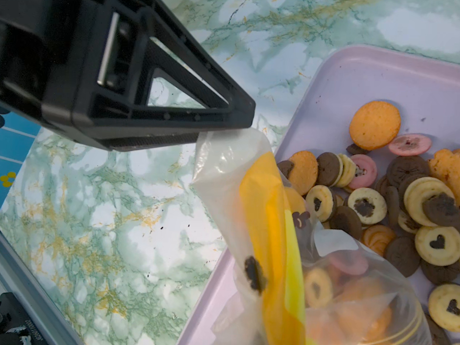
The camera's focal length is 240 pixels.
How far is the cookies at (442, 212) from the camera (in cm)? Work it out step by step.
Actual size ≈ 2.3 cm
Edges: (432, 196), (451, 225)
Size in the image = sqrt((451 - 432)^2 + (225 - 196)^2) = 35 px
Depth = focal length * actual size / size in the image = 240 * 2.3 / 35 = 15.8 cm
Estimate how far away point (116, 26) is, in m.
0.101
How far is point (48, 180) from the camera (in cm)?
40.4
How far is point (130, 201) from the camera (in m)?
0.321
